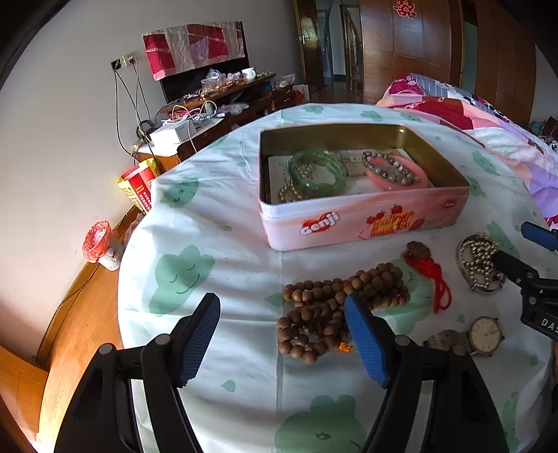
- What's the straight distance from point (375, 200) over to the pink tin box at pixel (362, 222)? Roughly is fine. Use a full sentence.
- Taking depth into account, point (375, 200) and the pink tin box at pixel (362, 222) are 1 in apart.
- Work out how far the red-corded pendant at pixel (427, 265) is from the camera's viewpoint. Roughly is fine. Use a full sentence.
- The z-distance from the camera to the red-corded pendant at pixel (427, 265) is 5 in.
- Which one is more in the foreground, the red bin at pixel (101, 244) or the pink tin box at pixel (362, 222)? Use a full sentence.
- Measured from the camera, the closer of the red bin at pixel (101, 244) and the pink tin box at pixel (362, 222) is the pink tin box.
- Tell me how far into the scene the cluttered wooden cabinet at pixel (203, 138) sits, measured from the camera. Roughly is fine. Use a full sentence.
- From the lens, the cluttered wooden cabinet at pixel (203, 138) is about 39 in away.
